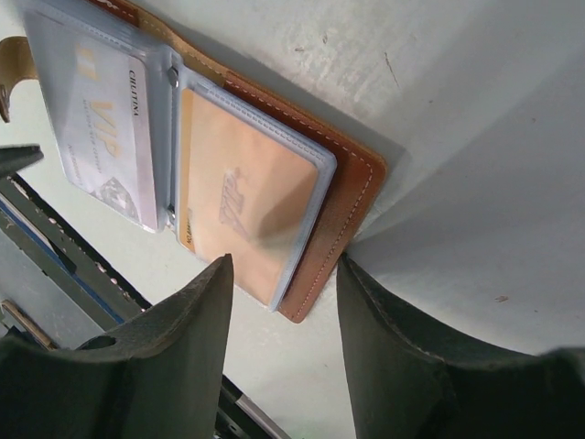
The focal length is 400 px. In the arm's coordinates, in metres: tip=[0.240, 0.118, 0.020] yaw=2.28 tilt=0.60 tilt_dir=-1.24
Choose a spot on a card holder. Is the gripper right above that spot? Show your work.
Card holder: at (309, 235)
Going straight down, the gripper lands at: (287, 260)
Error right in the image: about 0.006 m
Error up in the image: about 0.012 m
Image right, in the arm's axes = (cos(yaw), sin(yaw)) = (cos(2.28), sin(2.28)) = (-0.651, 0.759)
Image up, in the arm's axes = (-sin(yaw), cos(yaw)) = (-0.759, -0.651)
Move = error right * image right + error up * image up = 0.006 * (-0.651, 0.759) + 0.012 * (-0.759, -0.651) = (-0.013, -0.003) m
New position = tip + move = (0.240, 0.118) + (-0.013, -0.003) = (0.227, 0.115) m
Length of the move = sqrt((-0.013)^2 + (-0.003)^2) = 0.013 m
Lined up (within 0.02 m)? 0.013 < 0.02, so yes
